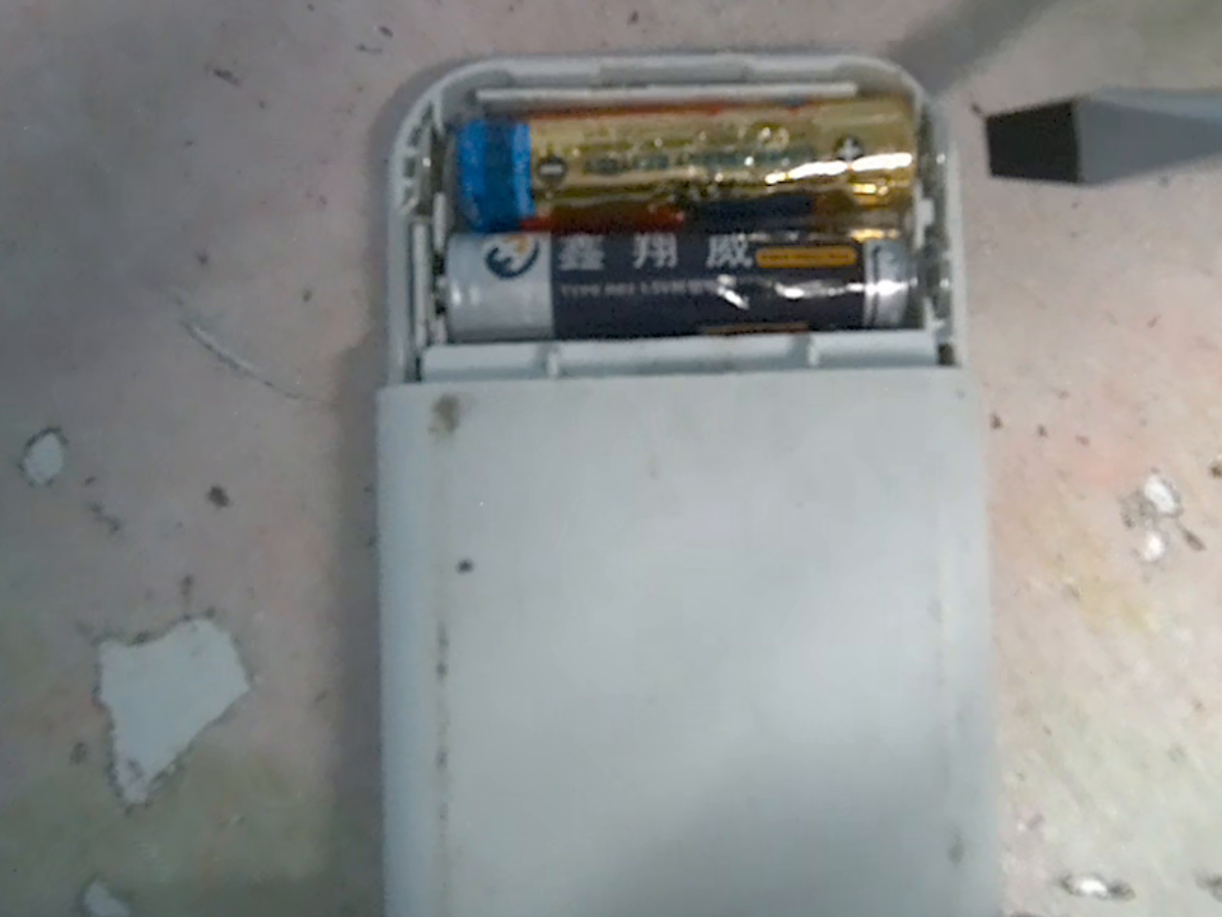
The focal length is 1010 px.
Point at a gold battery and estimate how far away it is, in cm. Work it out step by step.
Position in the image: (646, 165)
Edges: (452, 165), (917, 165)
Size in the image = 917 - 452 = 465 px
Physical size ~ 4.5 cm
Distance = focal length * physical size / size in the image = 1010 * 4.5 / 465 = 9.8 cm
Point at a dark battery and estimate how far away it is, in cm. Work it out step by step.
Position in the image: (525, 285)
Edges: (445, 288), (914, 276)
Size in the image = sqrt((914 - 445)**2 + (288 - 276)**2) = 469 px
Physical size ~ 4.5 cm
Distance = focal length * physical size / size in the image = 1010 * 4.5 / 469 = 9.7 cm
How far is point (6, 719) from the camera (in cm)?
9.9
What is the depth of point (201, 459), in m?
0.102
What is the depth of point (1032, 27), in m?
0.110
